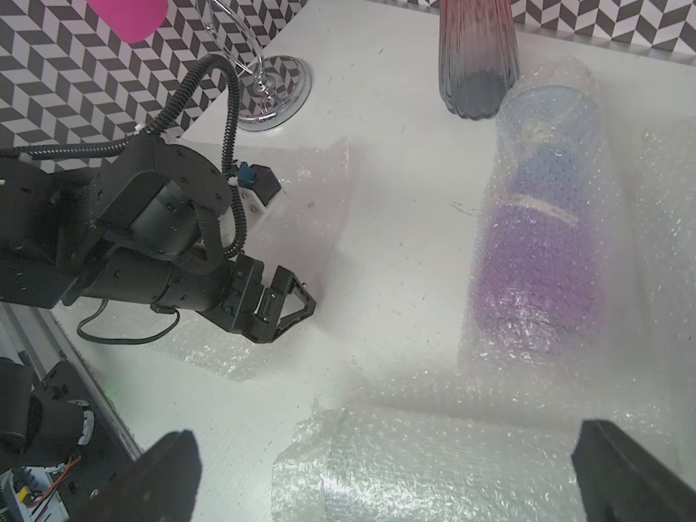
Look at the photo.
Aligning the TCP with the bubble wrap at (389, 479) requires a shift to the right.
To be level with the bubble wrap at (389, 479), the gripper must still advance 10.2 centimetres.
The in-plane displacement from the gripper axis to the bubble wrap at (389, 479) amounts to 2.6 centimetres right and 17.6 centimetres down.
